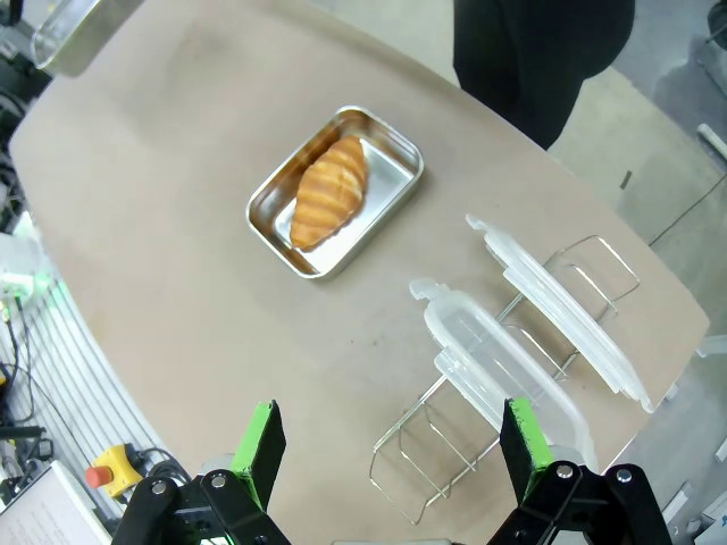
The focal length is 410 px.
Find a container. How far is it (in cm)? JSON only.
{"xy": [394, 159], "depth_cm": 47.2}
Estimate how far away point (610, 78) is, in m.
1.34
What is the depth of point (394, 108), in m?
0.49
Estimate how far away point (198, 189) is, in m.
0.52
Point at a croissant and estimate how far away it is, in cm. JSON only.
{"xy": [332, 190], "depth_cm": 44.0}
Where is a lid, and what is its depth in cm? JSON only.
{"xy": [526, 273], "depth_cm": 28.1}
